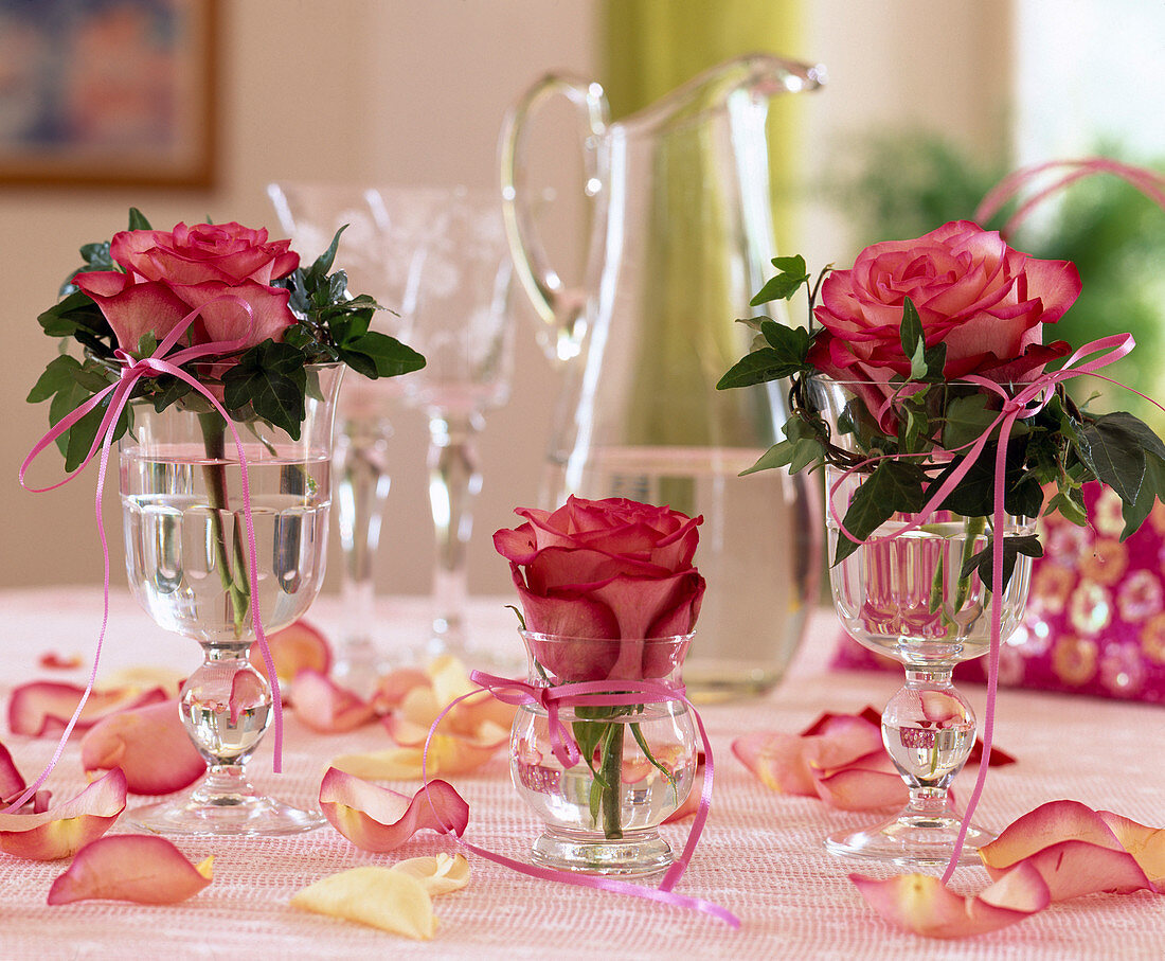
Determine whether the wine glass near <361, 398> or the glass vase foot near <225, 812> is closer to the camera. Answer: the glass vase foot
Could you tell me whether the pitcher handle would fit into a gap 2 cm wide? Answer: no
Actual length of the glass vase foot near <225, 812>, please. A rough figure will do. Answer: 6 cm
Which would need a longer box to fit in, the wine glass near <361, 398> or the pitcher handle? Answer: the wine glass
What would a ruler say the glass pitcher is, lengthwise? A rough figure will do. Answer: 26 cm
The small glass vase near <915, 633> or the glass pitcher: which one is nearer the camera? Answer: the small glass vase
What is the distance between the camera and the pitcher handle? A rough figure will do. Answer: 89 cm
